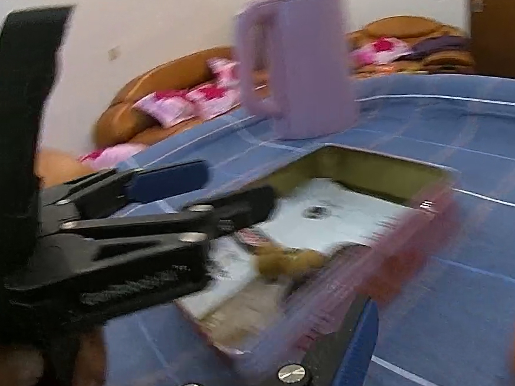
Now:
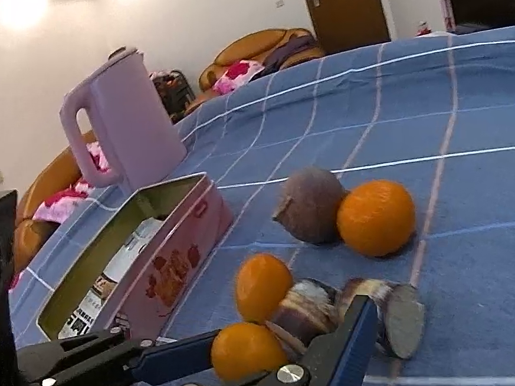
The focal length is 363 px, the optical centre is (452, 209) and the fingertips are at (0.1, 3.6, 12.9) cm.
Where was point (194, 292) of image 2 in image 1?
[418, 309]
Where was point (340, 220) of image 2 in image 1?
out of view
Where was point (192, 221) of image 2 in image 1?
[431, 223]
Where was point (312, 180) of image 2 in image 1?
out of view
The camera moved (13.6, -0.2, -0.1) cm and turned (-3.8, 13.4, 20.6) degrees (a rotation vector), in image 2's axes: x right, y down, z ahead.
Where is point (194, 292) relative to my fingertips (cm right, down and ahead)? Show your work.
Match in image 1: (418, 309)
Lens distortion: too large to triangulate
Estimated depth ≈ 21.1 cm
Right of the camera ≈ -18.9 cm
Down from the camera ≈ 6.1 cm
From the fingertips = (right, down, depth) − fingertips = (-18.9, 6.1, 21.1) − (0.1, 3.6, 12.9) = (-19.0, 2.5, 8.2) cm
Is that point where the fingertips would close? no
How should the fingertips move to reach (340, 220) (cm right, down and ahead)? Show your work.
Match in image 1: out of view, so can't triangulate
Estimated depth ≈ 20.2 cm
Right of the camera ≈ -6.4 cm
Down from the camera ≈ 0.6 cm
From the fingertips = (right, down, depth) − fingertips = (-6.4, 0.6, 20.2) − (0.1, 3.6, 12.9) = (-6.5, -3.0, 7.3) cm
Is that point where the fingertips would close? no
